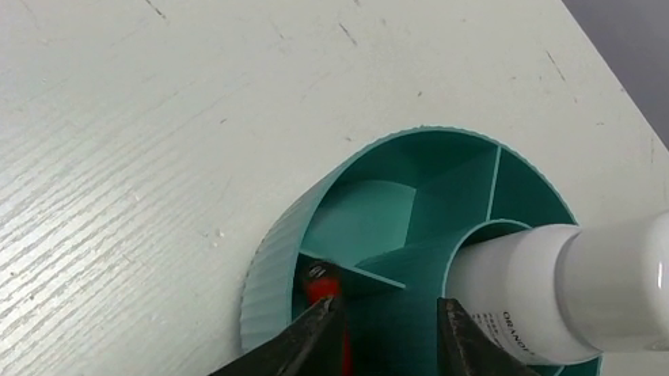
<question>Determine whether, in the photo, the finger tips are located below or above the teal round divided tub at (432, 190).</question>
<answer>Below</answer>
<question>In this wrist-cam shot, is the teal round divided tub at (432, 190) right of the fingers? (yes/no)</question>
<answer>Yes</answer>
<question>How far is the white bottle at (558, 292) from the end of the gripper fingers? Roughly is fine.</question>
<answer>5 centimetres</answer>
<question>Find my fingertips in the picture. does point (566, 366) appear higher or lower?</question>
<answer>Lower</answer>
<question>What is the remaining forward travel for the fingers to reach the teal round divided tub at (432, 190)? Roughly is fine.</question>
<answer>11 centimetres</answer>
